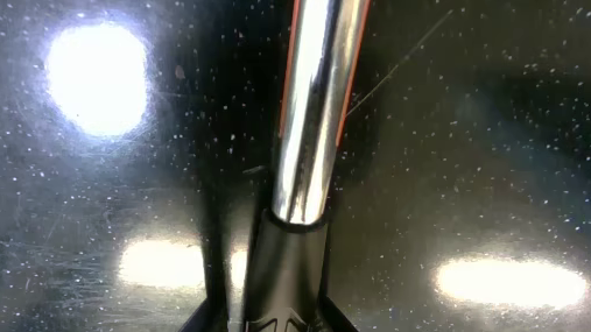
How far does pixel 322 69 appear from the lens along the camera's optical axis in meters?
0.061

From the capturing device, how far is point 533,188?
0.275ft

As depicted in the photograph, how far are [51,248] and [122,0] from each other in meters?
0.058

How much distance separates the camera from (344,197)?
0.081 m

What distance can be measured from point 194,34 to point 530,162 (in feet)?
0.229

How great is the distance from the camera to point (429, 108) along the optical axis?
0.073m

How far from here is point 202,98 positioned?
68mm

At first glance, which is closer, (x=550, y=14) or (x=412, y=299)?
(x=550, y=14)

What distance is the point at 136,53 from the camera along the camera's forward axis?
0.209ft

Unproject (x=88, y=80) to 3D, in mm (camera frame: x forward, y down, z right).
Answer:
(65, -15, -37)

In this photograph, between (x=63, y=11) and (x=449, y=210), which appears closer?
(x=63, y=11)

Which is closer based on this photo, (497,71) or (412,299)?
(497,71)

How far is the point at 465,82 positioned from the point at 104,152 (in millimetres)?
68

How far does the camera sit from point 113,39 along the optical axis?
62mm

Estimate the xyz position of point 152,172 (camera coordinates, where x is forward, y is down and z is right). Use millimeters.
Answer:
(75, 1, -29)

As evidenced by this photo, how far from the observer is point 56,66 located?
6.3cm

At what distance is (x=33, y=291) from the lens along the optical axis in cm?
8.8

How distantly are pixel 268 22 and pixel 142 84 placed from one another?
24 mm

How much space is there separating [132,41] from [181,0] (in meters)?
0.011

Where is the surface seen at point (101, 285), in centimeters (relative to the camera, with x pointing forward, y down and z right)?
(8.8, 2.9, -4.7)

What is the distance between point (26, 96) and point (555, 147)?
101 millimetres
